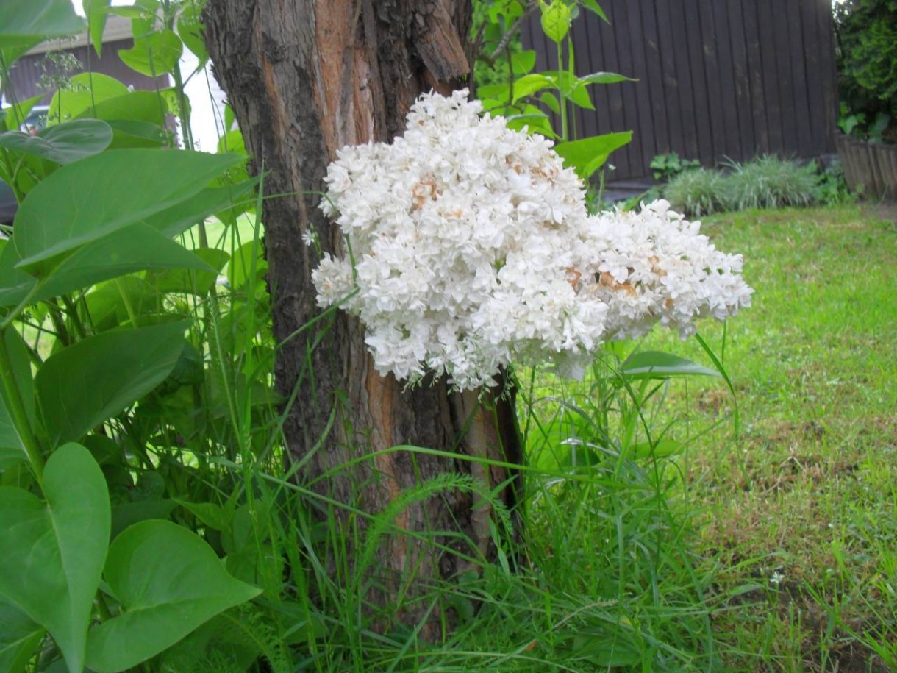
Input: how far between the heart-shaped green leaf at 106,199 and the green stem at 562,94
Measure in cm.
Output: 41.5
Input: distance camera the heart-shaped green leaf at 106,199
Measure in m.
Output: 0.578
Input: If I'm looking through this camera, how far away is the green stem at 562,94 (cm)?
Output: 91.2
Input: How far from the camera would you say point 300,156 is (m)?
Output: 0.747
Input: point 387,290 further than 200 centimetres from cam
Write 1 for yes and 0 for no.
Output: 0
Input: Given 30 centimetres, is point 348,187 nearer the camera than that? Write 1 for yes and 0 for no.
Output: 0
